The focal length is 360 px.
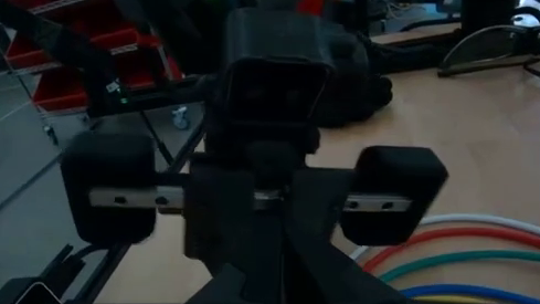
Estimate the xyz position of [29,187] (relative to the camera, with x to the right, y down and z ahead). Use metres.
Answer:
(-1.570, 0.228, 2.210)

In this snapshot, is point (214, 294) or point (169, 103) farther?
point (169, 103)

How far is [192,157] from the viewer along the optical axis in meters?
0.173

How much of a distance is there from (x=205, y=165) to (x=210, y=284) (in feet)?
0.354

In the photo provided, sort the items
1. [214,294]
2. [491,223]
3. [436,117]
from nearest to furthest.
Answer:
1. [214,294]
2. [491,223]
3. [436,117]

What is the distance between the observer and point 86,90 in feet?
2.121

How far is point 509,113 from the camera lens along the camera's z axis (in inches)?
14.71

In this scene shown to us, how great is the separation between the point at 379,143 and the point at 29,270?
1.726 meters

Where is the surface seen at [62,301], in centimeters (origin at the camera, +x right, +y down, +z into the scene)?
(-15.3, 11.0, 24.8)

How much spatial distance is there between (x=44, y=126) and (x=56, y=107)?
46.1cm

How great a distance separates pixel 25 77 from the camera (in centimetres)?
279.6

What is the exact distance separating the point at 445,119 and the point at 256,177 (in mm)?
288

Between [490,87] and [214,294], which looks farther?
[490,87]

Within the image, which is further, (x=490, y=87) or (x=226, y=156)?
(x=490, y=87)

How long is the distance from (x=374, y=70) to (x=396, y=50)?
0.039 m

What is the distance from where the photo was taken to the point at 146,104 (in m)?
0.651

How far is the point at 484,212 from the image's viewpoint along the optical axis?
0.271 meters

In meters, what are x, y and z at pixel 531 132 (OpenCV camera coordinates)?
(0.234, -0.017, 0.340)

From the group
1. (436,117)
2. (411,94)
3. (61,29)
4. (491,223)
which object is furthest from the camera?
(61,29)

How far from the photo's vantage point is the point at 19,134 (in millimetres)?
3104

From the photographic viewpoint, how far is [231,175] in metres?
0.164

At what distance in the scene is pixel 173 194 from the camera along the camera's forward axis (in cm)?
17.3

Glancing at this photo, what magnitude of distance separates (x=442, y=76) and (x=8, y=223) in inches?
88.27
